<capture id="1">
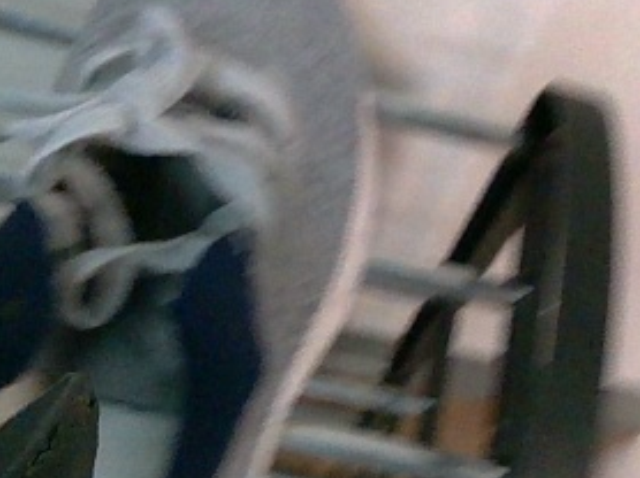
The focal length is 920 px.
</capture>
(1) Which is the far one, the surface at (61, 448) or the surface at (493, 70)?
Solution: The surface at (493, 70).
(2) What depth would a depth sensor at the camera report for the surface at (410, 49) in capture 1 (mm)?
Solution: 343 millimeters, roughly.
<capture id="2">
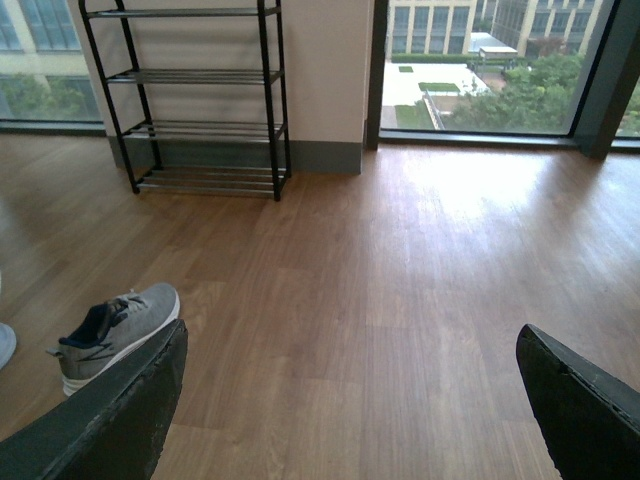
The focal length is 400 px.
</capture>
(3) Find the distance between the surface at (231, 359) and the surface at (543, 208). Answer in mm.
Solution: My estimate is 1015 millimeters.
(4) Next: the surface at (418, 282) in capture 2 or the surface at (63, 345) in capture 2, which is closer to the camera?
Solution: The surface at (63, 345) in capture 2, by the look of it.
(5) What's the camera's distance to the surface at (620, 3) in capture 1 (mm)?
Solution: About 302 millimeters from the camera.
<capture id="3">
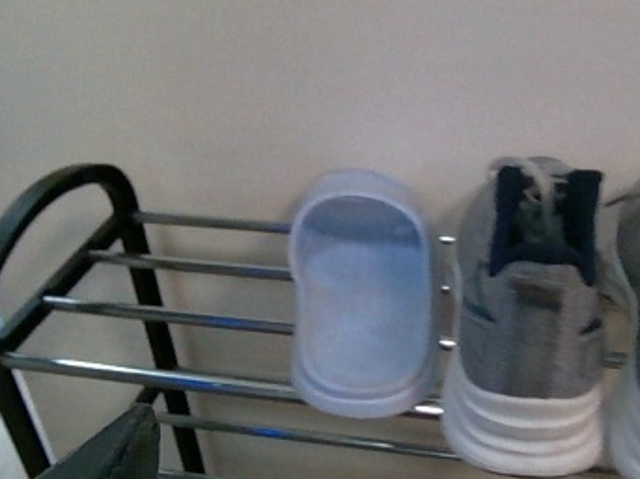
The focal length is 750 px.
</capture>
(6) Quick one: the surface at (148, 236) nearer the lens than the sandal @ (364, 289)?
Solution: No
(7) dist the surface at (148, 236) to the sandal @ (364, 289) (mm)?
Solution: 230 millimeters
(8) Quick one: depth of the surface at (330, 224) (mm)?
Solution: It's 531 millimeters away.
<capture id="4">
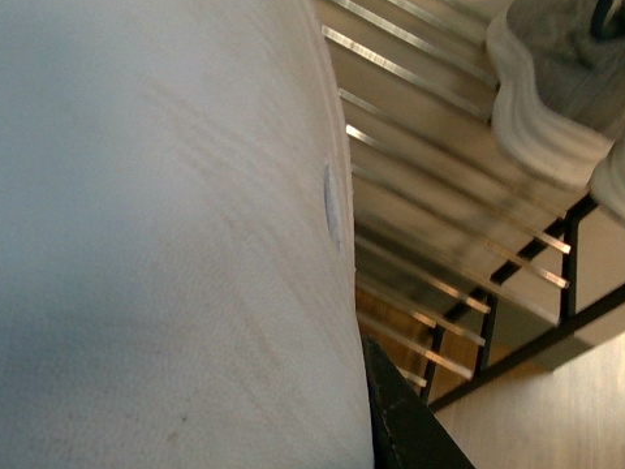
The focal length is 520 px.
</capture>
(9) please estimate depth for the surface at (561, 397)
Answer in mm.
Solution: 772 millimeters or so.
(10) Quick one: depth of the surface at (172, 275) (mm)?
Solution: The surface at (172, 275) sits about 63 millimeters away.
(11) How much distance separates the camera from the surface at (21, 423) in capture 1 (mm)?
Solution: I'd say 91 millimeters.
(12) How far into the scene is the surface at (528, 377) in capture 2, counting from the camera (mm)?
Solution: Maybe 96 millimeters.
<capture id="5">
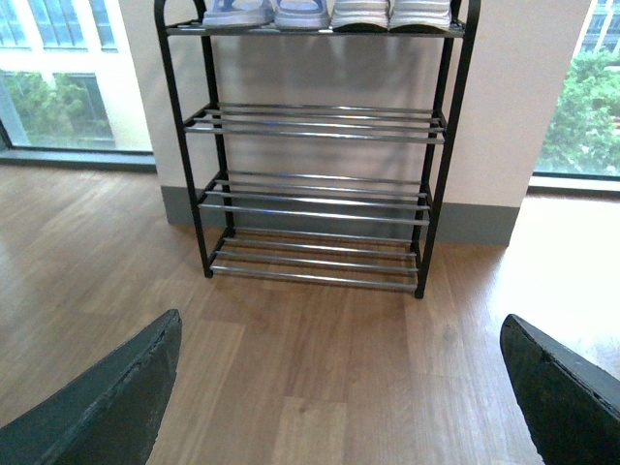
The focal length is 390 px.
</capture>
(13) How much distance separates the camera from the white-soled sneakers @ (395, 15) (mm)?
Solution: Roughly 566 millimeters.
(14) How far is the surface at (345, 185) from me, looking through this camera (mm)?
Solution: It's 1044 millimeters away.
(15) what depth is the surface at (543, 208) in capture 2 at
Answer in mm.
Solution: Its depth is about 1201 millimeters.
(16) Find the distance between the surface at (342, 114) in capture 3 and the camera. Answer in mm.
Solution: I'd estimate 556 millimeters.
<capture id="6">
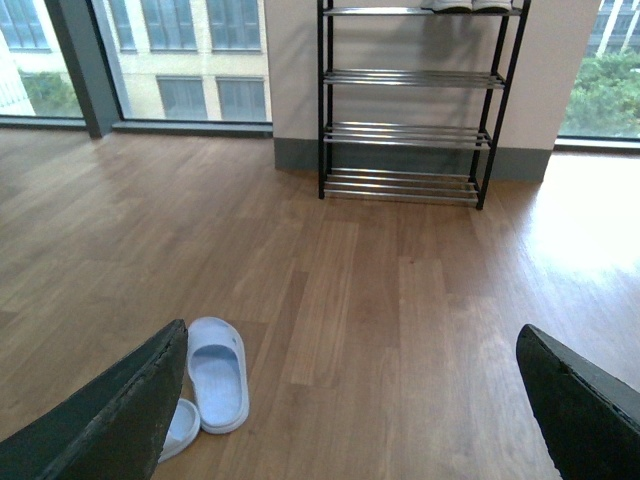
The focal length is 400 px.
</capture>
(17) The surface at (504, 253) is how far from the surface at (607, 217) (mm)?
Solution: 434 millimeters or so.
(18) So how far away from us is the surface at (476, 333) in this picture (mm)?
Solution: Its depth is about 789 millimeters.
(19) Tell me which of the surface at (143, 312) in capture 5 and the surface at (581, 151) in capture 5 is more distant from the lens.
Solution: It's the surface at (581, 151) in capture 5.
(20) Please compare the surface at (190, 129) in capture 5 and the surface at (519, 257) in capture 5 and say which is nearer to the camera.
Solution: I'd say the surface at (190, 129) in capture 5.
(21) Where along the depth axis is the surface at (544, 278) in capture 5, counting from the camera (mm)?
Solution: Depth: 905 millimeters.
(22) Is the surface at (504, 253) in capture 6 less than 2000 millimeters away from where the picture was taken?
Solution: Yes
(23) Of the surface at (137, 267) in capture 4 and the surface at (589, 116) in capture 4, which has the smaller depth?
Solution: It looks like the surface at (137, 267) in capture 4 is nearer.
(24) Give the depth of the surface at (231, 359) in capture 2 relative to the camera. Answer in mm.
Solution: 733 millimeters, roughly.
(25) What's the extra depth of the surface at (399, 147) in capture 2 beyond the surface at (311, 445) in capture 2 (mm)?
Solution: Around 1092 millimeters deeper.
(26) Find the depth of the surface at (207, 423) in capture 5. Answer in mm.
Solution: 617 millimeters or so.
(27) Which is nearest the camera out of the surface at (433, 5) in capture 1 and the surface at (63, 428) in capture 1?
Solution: I'd say the surface at (63, 428) in capture 1.
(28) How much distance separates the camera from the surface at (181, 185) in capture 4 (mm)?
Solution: It's 65 millimeters away.
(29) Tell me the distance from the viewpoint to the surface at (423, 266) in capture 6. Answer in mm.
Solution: 983 millimeters, roughly.
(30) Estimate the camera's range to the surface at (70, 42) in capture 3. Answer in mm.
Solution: Maybe 590 millimeters.
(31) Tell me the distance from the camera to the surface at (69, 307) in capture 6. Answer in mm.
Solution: I'd say 855 millimeters.
